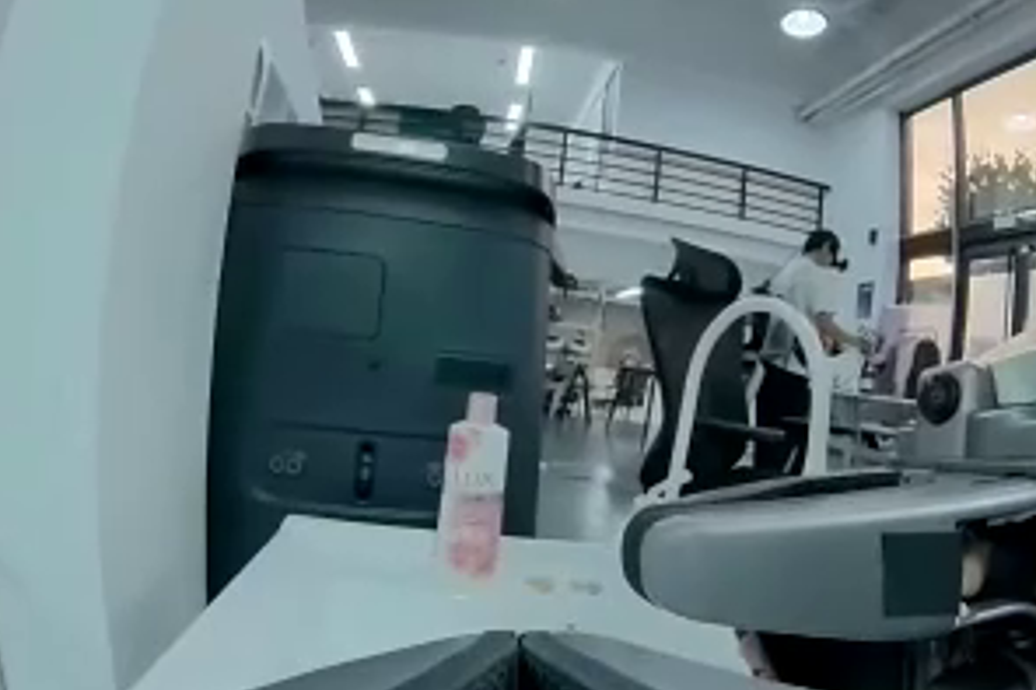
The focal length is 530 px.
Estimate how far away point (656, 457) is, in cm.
142.9
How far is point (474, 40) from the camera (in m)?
5.63
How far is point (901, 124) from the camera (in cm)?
536.1
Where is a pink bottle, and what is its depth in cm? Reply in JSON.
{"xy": [474, 481], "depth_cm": 56.6}
